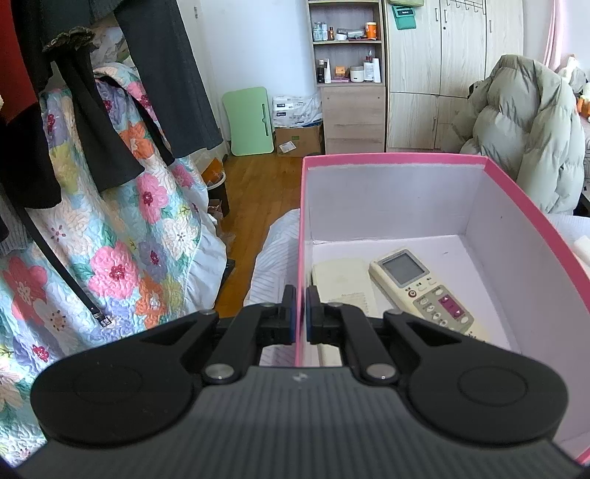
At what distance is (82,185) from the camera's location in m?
0.469

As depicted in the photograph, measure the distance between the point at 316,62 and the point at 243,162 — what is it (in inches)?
39.52

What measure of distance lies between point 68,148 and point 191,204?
0.579 m

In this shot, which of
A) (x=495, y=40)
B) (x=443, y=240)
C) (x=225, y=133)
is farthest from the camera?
(x=225, y=133)

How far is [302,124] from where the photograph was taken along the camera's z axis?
1988 millimetres

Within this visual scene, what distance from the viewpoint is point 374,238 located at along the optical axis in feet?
1.033

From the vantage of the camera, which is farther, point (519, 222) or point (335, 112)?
point (335, 112)

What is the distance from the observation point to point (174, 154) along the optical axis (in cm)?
81.5

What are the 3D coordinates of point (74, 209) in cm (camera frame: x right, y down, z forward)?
(-48.7, -4.2, 45.5)

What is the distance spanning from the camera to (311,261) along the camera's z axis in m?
0.283

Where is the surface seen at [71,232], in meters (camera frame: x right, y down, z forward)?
(-0.502, 0.008, 0.460)

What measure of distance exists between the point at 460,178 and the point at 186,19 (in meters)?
2.053

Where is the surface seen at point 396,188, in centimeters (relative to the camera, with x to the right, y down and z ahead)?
(10.4, -4.2, 27.3)

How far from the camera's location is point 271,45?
1.732 metres

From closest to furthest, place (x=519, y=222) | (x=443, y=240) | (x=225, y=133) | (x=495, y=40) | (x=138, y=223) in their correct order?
(x=519, y=222) → (x=443, y=240) → (x=138, y=223) → (x=495, y=40) → (x=225, y=133)

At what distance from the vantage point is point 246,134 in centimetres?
222.5

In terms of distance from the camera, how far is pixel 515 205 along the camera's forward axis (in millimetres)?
197

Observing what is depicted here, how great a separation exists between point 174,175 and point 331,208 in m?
0.842

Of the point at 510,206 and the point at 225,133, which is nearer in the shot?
the point at 510,206

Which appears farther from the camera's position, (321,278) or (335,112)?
(335,112)

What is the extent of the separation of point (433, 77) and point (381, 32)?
45.9cm

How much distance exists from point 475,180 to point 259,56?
6.748ft

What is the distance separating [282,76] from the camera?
1893 mm
